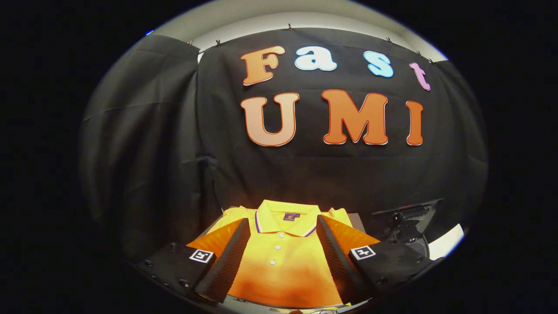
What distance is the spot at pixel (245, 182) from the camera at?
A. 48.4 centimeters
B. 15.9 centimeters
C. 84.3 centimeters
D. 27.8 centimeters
C.
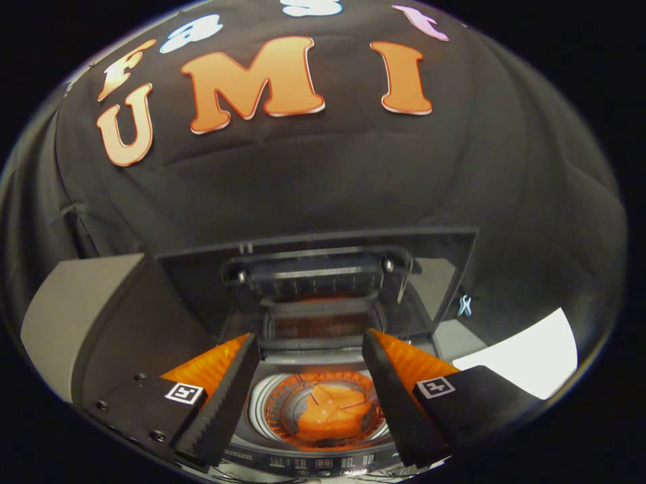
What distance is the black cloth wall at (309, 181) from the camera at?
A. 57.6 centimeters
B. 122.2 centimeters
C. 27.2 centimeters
A.
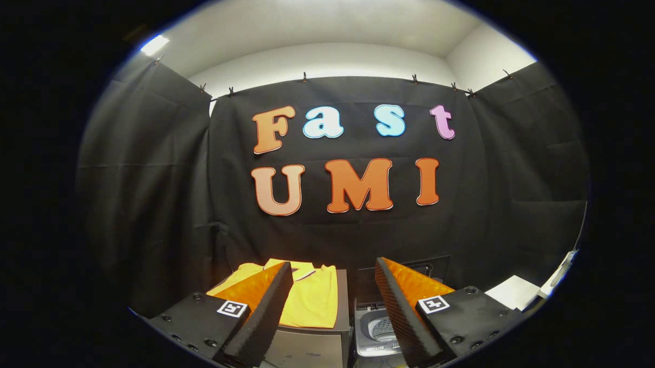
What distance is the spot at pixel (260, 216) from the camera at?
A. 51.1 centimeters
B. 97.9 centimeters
B.
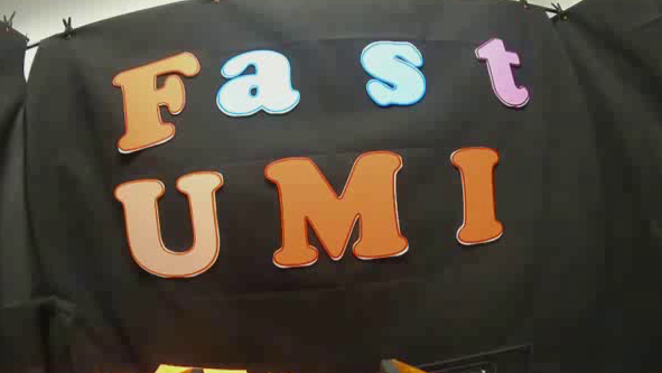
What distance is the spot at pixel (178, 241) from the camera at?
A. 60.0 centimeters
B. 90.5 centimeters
B.
